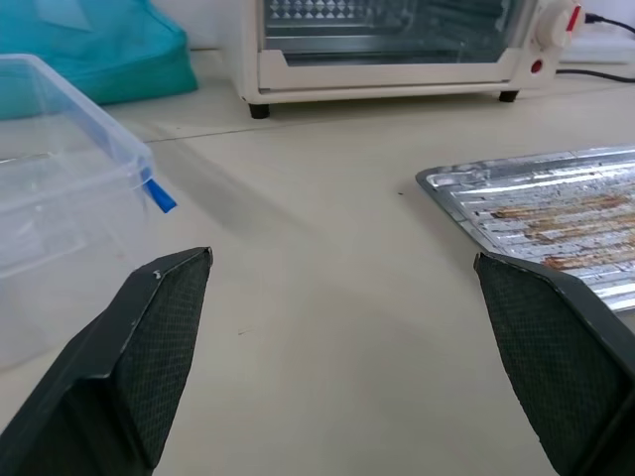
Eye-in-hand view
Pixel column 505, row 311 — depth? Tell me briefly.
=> Pixel column 505, row 311 is at a depth of 8.8 centimeters.
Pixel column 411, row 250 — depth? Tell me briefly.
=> Pixel column 411, row 250 is at a depth of 22.4 centimeters.
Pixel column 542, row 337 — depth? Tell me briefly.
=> Pixel column 542, row 337 is at a depth of 7.4 centimeters.
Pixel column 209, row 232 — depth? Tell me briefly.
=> Pixel column 209, row 232 is at a depth of 22.9 centimeters.
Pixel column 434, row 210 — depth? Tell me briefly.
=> Pixel column 434, row 210 is at a depth of 25.6 centimeters.
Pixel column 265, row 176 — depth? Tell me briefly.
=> Pixel column 265, row 176 is at a depth of 28.3 centimeters.
